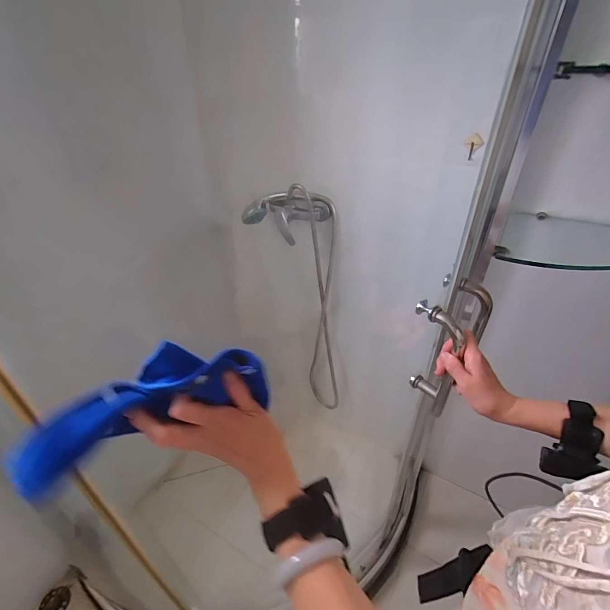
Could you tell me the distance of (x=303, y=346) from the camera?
1.253 metres

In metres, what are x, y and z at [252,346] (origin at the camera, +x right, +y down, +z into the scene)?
(-0.196, 0.156, 1.262)

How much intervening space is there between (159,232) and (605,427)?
3.244 ft

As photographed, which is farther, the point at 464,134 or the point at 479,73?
the point at 464,134

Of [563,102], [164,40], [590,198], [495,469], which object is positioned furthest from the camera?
[495,469]

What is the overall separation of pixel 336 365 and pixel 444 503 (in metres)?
0.591

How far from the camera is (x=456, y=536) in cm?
110.4

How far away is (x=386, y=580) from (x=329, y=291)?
0.893 meters

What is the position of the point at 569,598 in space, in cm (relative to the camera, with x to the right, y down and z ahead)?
(16.0, 17.8, 20.5)

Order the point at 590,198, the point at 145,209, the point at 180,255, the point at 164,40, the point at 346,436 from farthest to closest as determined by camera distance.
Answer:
the point at 346,436
the point at 180,255
the point at 145,209
the point at 164,40
the point at 590,198

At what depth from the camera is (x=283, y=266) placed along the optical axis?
1065mm

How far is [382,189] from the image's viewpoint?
0.830m

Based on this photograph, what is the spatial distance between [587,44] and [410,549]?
4.273 ft

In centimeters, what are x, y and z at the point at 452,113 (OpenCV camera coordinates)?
(27.1, -35.2, 62.3)

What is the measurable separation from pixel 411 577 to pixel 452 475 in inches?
13.58

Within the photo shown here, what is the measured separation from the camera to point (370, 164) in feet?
2.553

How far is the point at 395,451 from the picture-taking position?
4.384ft

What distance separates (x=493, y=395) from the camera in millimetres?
433

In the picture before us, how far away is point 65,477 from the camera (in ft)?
0.914

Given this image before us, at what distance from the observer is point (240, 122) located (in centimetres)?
79.4

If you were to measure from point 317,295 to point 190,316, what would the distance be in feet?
1.383

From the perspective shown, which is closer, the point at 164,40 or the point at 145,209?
the point at 164,40

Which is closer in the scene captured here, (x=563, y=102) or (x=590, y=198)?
(x=563, y=102)
